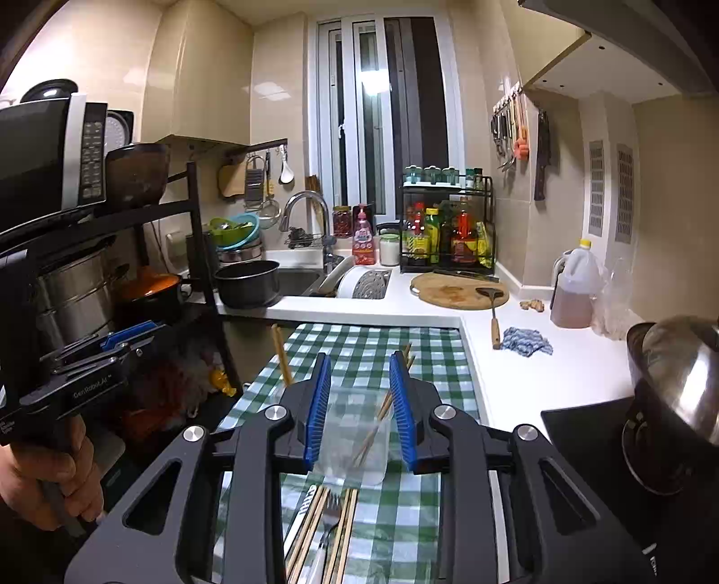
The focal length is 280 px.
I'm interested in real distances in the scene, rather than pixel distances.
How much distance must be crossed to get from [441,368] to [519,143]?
2.286ft

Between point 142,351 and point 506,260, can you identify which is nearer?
point 142,351

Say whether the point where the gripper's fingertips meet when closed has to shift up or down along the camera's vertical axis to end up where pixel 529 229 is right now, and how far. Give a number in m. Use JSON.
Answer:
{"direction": "up", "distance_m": 0.234}

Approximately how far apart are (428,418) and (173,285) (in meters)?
0.873

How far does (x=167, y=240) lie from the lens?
3.250 feet

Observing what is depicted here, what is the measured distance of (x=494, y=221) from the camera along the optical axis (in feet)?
3.474

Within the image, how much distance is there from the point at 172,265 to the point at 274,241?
54.9 cm

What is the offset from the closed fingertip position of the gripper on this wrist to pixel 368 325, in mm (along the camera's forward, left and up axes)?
(685, -27, -57)

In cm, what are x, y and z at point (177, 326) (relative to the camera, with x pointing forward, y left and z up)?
(73.2, 57.4, -10.3)

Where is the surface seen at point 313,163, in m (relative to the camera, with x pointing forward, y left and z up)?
(1.305, 0.235, 0.675)

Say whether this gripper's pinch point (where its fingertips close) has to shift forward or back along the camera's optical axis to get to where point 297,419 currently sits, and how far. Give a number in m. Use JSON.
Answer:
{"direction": "back", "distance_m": 0.052}

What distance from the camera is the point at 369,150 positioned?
1251mm

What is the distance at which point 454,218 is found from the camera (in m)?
1.112

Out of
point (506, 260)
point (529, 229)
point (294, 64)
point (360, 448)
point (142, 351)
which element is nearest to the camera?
point (142, 351)

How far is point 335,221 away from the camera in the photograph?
4.295ft

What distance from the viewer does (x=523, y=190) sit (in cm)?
72.5

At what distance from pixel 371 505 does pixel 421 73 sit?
160.6cm

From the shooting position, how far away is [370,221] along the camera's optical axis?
126.2 cm

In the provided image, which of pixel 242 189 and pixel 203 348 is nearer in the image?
pixel 203 348

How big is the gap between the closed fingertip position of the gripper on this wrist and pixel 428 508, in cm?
32.1

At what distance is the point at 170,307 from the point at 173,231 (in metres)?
0.510

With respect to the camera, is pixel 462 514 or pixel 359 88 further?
pixel 359 88

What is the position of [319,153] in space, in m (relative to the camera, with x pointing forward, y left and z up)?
(1.310, 0.210, 0.740)

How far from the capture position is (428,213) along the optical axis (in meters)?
1.103

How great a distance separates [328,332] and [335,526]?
564 mm

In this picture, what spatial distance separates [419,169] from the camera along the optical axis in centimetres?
104.2

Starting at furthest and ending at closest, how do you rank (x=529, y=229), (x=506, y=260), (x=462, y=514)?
1. (x=506, y=260)
2. (x=529, y=229)
3. (x=462, y=514)
